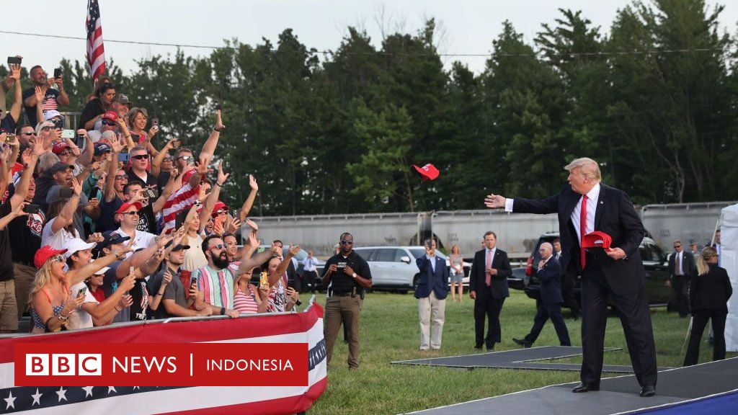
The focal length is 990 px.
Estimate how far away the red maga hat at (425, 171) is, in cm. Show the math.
Opposite edges: (414, 164), (430, 180)
True size: about 30.3 cm
Apparent size = sqrt((430 - 414)^2 + (180 - 164)^2) = 23 px
Depth = focal length * true size / apparent size = 990 * 30.3 / 23 = 1304.2 cm
